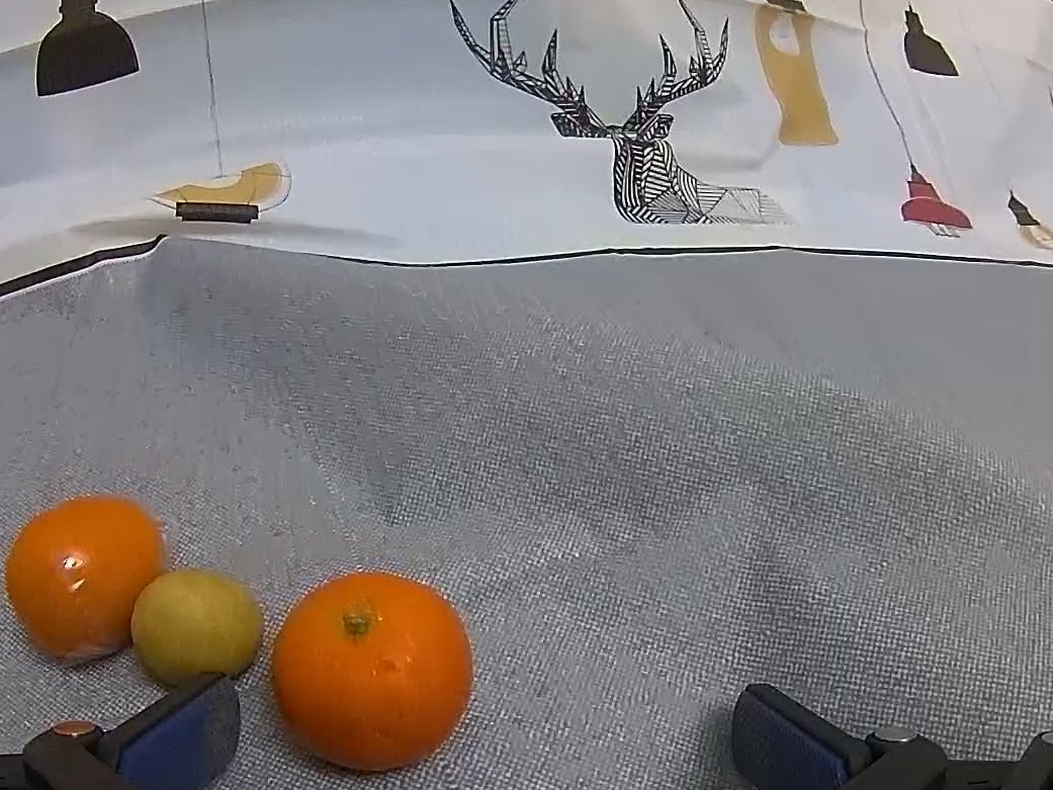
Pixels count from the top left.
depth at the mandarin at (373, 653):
12.2cm
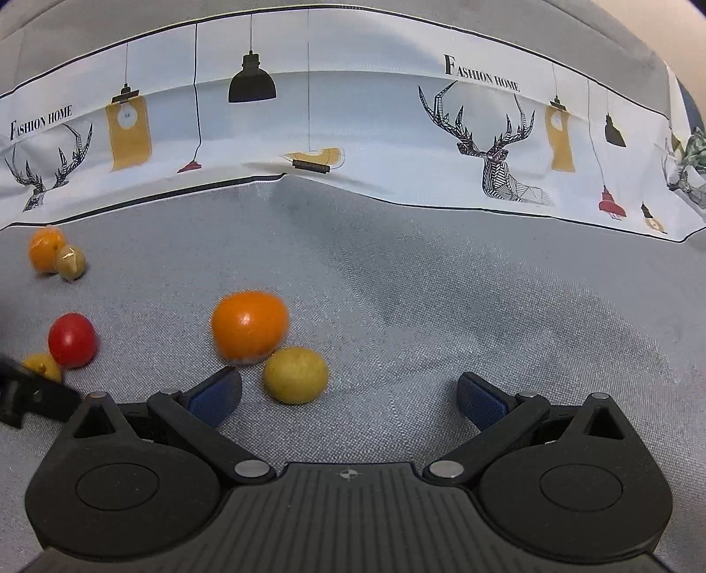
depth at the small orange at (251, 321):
13.7cm
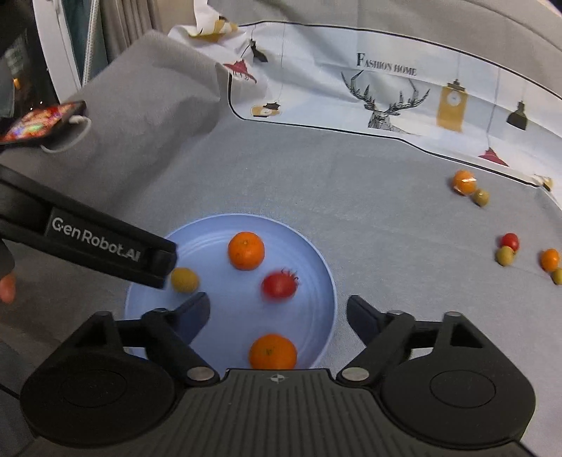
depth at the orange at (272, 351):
18.7cm
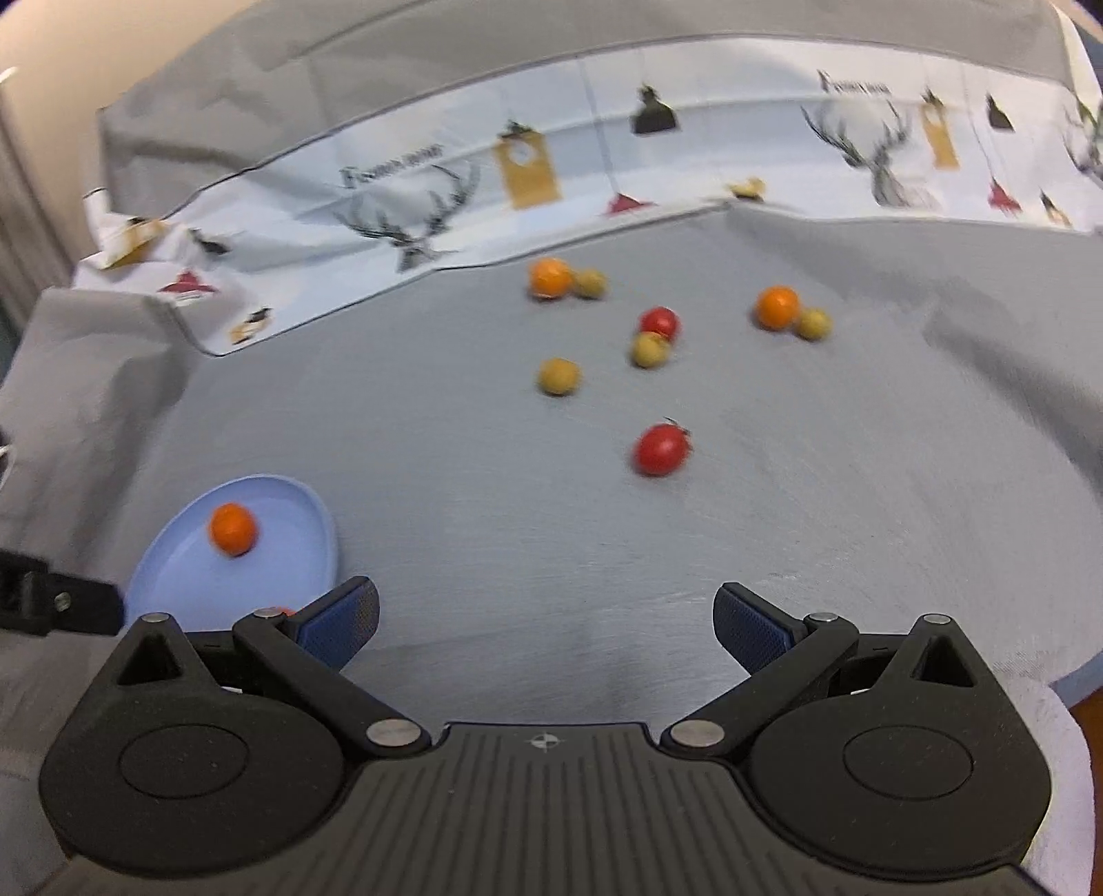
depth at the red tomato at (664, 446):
30.0cm
